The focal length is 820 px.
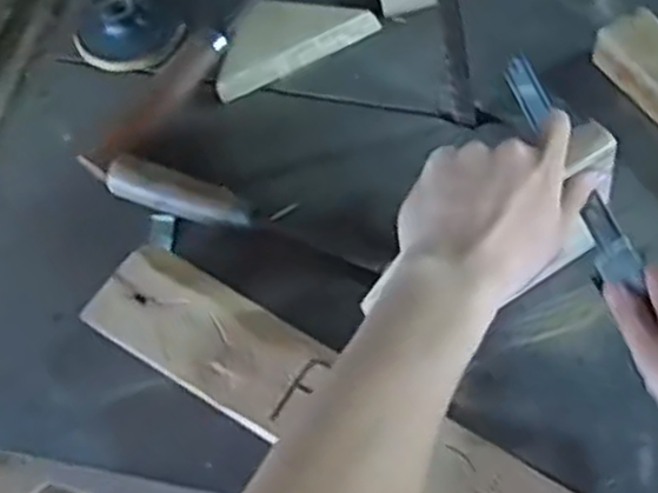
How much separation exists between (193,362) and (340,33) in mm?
307

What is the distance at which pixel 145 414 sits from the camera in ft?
1.949

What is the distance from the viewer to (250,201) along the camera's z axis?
0.648 meters

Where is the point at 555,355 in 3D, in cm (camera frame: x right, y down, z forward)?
(16.2, 7.8, 56.6)

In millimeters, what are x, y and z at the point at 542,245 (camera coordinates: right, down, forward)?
(120, 0, 445)

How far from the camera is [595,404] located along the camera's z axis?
549 mm

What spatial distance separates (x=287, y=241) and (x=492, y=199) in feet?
0.742

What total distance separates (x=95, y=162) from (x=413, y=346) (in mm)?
383

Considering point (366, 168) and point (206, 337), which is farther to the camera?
point (366, 168)

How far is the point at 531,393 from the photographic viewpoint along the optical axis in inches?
22.13

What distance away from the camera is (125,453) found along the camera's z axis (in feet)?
1.949

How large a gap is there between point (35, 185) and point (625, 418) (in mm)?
492

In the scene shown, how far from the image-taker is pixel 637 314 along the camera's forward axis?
44.3 centimetres

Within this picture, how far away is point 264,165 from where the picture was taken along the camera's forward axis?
2.171 ft

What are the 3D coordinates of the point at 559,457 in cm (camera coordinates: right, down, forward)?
(15.9, 14.4, 54.4)

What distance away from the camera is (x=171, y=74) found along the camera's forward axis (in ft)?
2.346

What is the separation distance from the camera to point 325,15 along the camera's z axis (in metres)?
0.712

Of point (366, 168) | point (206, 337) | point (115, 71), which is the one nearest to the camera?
point (206, 337)

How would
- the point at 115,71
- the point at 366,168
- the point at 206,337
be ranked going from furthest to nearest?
the point at 115,71 > the point at 366,168 > the point at 206,337

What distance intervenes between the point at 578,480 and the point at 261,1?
0.472 meters

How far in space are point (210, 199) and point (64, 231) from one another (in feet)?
0.411
